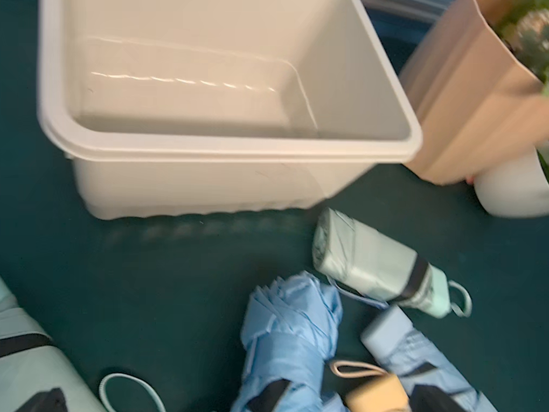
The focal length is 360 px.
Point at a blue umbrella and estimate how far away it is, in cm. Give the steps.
Position in the image: (294, 311)
Endpoints: (244, 368), (321, 381)
Apparent size = √((321 - 244)² + (381 - 368)²) = 78 px
True size ≈ 5.5 cm
Distance from the camera = focal length × true size / apparent size = 360 × 5.5 / 78 = 25.4 cm
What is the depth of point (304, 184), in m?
0.327
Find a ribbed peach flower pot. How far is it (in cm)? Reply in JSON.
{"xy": [485, 111], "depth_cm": 39.0}
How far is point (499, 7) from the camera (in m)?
0.434
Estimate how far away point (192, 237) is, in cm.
33.9
